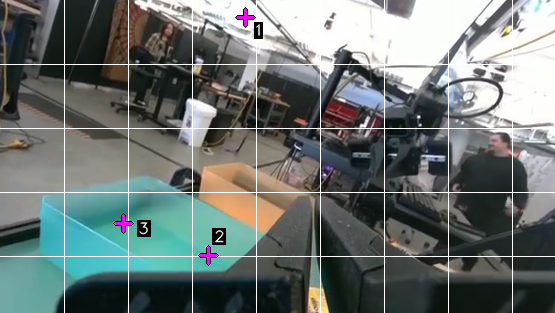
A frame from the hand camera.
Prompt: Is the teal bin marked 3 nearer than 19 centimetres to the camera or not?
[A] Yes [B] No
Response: B

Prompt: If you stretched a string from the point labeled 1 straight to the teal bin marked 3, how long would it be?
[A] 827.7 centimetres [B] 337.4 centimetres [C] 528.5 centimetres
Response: C

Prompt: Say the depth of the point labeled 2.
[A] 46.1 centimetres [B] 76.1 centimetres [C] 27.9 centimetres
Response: A

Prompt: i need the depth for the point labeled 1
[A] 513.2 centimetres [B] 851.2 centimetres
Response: A

